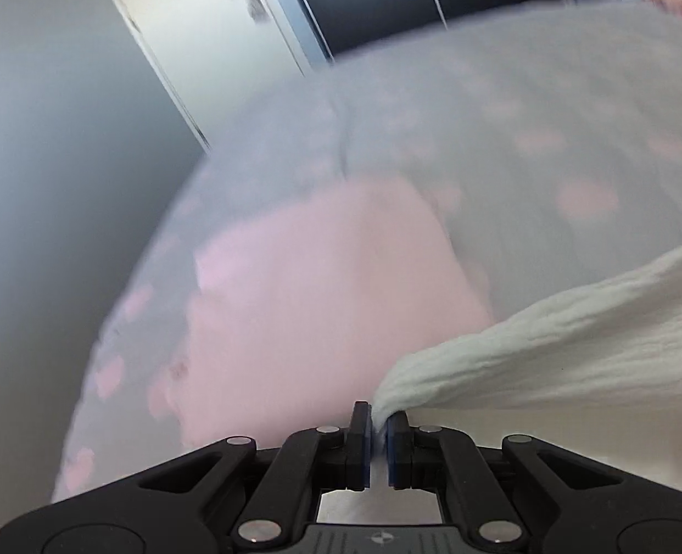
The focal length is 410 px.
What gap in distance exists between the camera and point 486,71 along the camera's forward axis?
0.727 meters

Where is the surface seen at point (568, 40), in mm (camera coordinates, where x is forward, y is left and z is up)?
(746, -509, 575)

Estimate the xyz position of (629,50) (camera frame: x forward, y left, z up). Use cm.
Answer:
(61.6, -58.6, 50.3)

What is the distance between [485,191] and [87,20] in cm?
211.8

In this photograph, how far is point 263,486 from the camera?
2.82 inches

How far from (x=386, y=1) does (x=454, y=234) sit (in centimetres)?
205.8

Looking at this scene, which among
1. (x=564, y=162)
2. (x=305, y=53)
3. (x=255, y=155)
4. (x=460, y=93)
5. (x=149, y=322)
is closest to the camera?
(x=564, y=162)

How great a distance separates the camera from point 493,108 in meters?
0.588

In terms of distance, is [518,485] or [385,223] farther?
[385,223]

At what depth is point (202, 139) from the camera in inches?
89.15

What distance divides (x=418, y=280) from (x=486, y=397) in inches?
5.35

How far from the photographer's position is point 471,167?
19.00 inches

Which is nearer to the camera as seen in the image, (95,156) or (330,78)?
(330,78)

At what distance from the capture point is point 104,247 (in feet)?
4.835

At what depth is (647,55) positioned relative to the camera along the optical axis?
0.579 m

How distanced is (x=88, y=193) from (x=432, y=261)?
1.614m

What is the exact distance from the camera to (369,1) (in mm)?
1868

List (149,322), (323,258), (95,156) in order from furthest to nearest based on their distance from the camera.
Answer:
(95,156) > (149,322) > (323,258)

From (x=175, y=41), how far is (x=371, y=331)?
2308 mm

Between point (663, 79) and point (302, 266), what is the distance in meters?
0.694

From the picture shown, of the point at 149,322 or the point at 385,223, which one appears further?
the point at 149,322

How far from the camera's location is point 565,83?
0.577m

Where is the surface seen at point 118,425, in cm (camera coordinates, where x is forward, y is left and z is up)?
(41.8, 27.0, -16.8)
